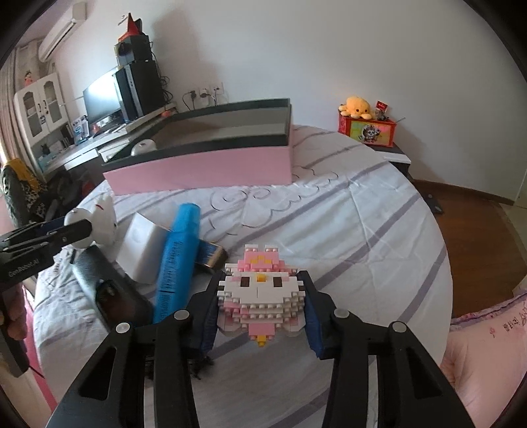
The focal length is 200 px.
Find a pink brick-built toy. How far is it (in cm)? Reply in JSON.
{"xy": [260, 296], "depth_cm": 8.7}
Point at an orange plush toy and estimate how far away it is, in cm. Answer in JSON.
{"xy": [355, 107], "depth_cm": 86.7}
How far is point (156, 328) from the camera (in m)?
0.068
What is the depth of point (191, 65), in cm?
95.4
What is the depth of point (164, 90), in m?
1.071
